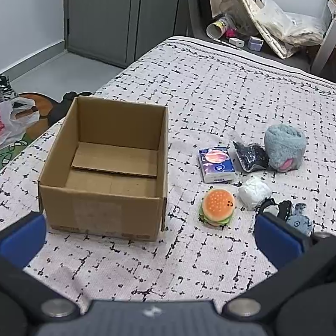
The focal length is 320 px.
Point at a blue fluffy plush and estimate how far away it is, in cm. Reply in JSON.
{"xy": [285, 147], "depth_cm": 50.7}
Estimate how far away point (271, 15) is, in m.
1.075
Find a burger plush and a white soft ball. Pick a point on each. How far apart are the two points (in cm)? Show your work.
Burger plush: at (216, 206), depth ≈ 45.6 cm
White soft ball: at (253, 191), depth ≈ 47.4 cm
Offset across the image ≈ 6.6 cm
Depth offset = 47.4 - 45.6 = 1.8 cm
Total distance = sqrt(offset across the image^2 + depth offset^2) = sqrt(6.6^2 + 1.8^2) = 6.8 cm
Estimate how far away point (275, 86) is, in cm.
81.1
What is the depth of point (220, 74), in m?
0.828
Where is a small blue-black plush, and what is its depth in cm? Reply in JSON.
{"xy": [294, 214], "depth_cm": 44.8}
